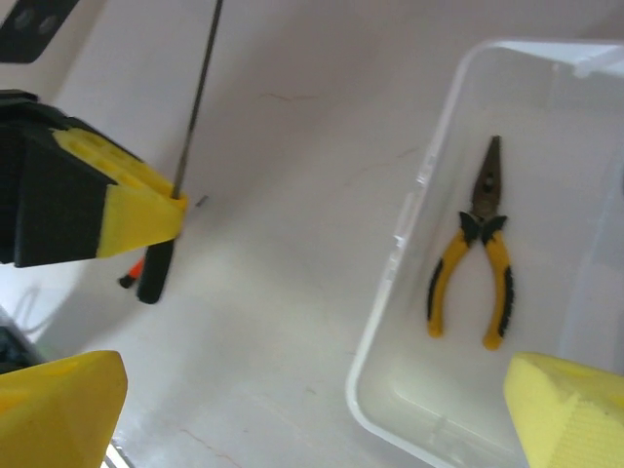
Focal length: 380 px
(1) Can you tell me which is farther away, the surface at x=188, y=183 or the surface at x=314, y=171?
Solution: In this photo, of the surface at x=188, y=183 and the surface at x=314, y=171, the more distant one is the surface at x=188, y=183.
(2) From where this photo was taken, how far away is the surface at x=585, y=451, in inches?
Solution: The camera is separated from the surface at x=585, y=451 by 3 inches.
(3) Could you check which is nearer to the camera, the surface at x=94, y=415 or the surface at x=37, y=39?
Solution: In the depth comparison of the surface at x=94, y=415 and the surface at x=37, y=39, the closer one is the surface at x=94, y=415.
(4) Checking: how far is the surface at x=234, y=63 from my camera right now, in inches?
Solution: Looking through the camera, the surface at x=234, y=63 is about 18 inches away.
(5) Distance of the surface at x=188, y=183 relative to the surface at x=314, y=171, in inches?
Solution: The direct distance between the surface at x=314, y=171 and the surface at x=188, y=183 works out to 6 inches.
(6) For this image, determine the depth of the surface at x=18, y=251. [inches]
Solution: The surface at x=18, y=251 sits 6 inches from the camera.
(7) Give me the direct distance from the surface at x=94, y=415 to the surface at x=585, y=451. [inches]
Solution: The real-world distance between the surface at x=94, y=415 and the surface at x=585, y=451 is approximately 4 inches.
